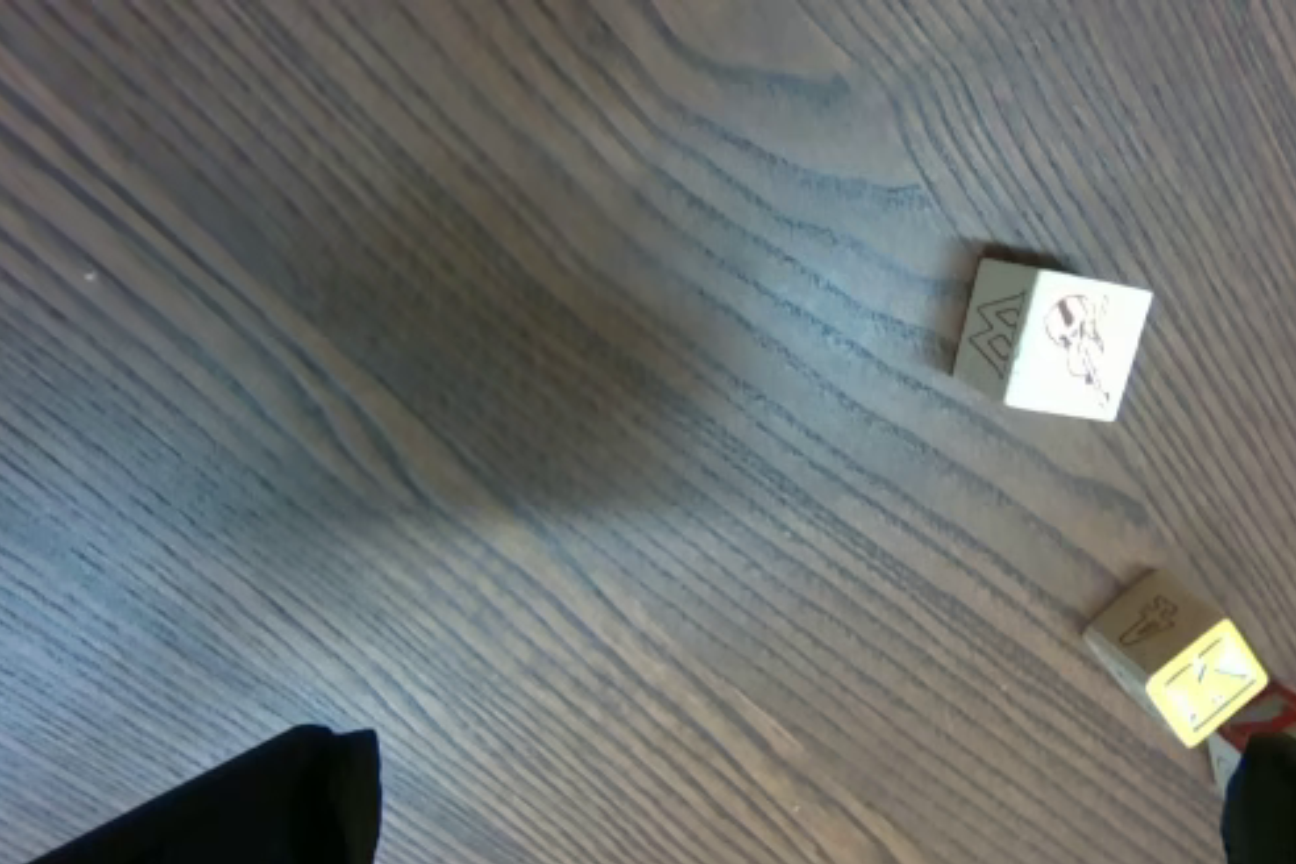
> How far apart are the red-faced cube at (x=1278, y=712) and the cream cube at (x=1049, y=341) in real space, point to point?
6.6 in
